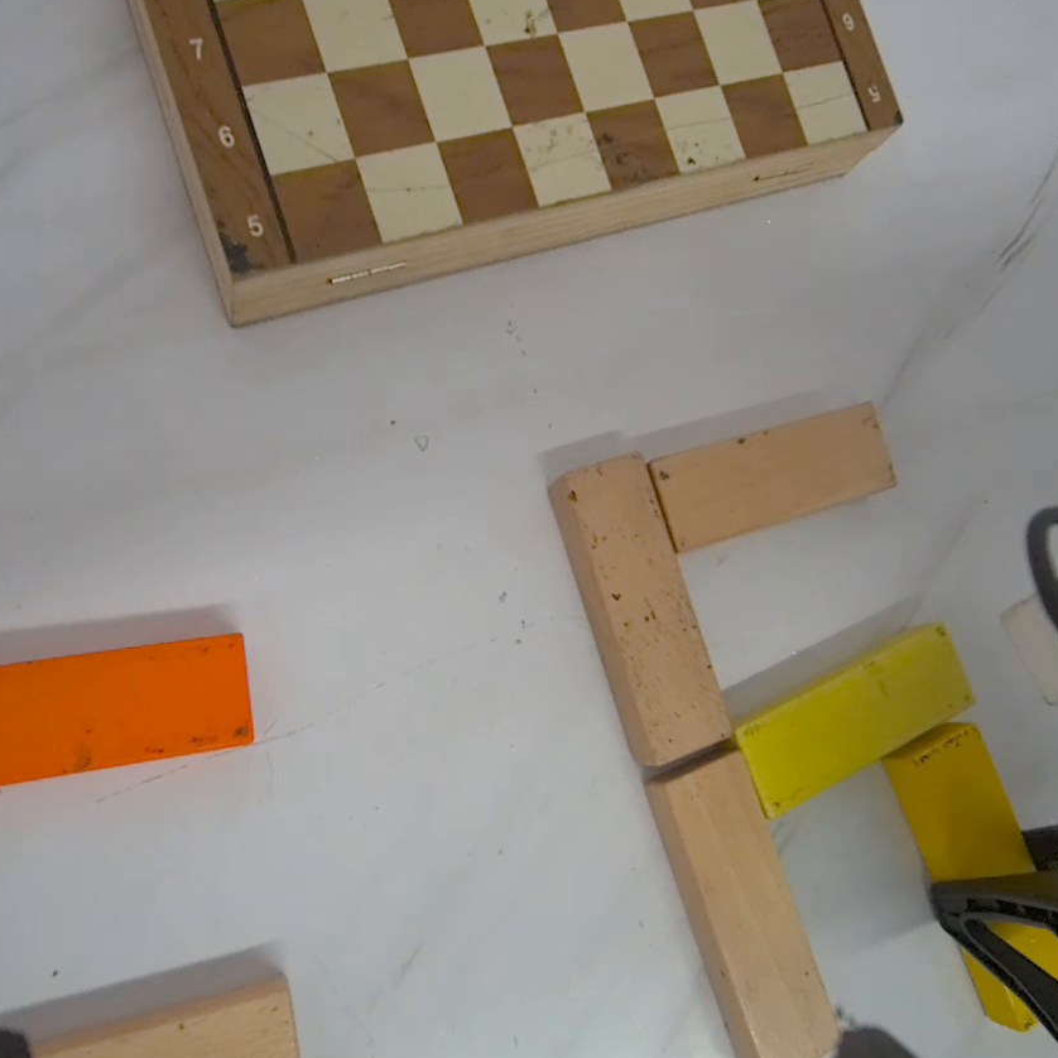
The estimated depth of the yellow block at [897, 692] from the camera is 0.28m.
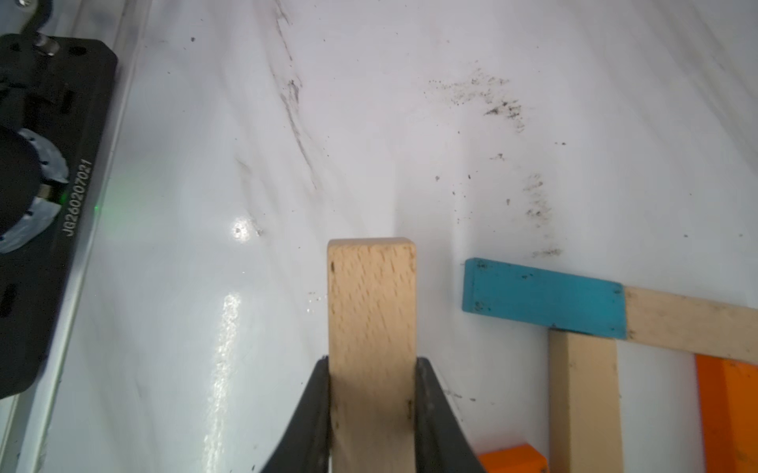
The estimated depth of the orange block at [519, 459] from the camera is 0.14m.
